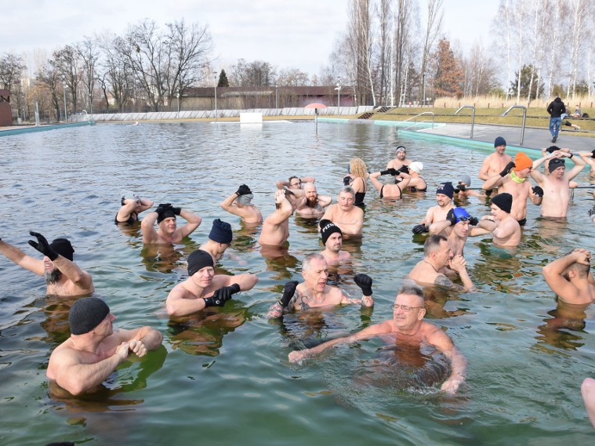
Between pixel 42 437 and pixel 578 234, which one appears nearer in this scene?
pixel 42 437

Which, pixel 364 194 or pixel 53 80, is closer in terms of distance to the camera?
pixel 364 194

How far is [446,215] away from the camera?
7.69 m

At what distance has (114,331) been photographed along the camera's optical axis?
4.61 meters

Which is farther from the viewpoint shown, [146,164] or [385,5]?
[385,5]

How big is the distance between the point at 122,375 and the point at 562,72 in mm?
50035

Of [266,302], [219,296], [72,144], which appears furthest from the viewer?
[72,144]

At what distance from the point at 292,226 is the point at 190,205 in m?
3.14

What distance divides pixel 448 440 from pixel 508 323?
7.62 feet

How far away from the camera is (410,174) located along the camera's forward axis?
13.0 m

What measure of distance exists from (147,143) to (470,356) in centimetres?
2684

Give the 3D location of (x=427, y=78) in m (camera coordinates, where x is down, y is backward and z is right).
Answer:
(-20.47, -71.19, 18.45)

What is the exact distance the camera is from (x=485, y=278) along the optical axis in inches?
269

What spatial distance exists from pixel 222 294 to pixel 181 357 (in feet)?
2.38

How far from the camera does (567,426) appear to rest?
12.2 ft

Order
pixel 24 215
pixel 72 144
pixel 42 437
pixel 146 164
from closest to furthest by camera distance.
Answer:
1. pixel 42 437
2. pixel 24 215
3. pixel 146 164
4. pixel 72 144

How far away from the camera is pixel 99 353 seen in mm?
4149

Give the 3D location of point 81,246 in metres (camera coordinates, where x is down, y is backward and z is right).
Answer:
(0.41, -8.55, -3.73)

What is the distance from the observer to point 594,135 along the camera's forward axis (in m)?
21.3

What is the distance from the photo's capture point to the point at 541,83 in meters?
48.6

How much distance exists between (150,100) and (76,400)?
74.6m

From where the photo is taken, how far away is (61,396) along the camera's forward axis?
4112 mm

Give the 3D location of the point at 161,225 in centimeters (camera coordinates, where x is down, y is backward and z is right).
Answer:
(4, -810, -221)
